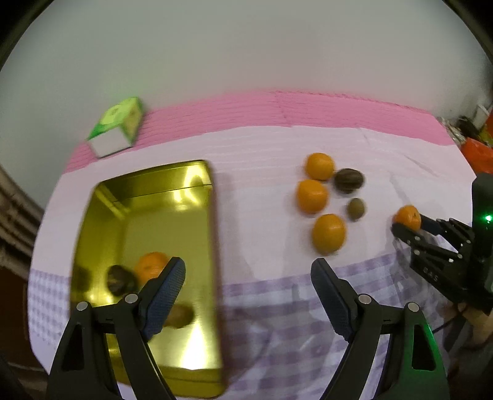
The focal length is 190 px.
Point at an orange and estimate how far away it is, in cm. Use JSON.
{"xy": [312, 195], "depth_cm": 19.5}
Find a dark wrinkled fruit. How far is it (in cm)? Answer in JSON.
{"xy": [348, 179], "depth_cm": 20.7}
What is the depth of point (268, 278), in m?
0.180
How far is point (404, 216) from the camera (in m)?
0.175
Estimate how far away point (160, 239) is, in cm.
20.7
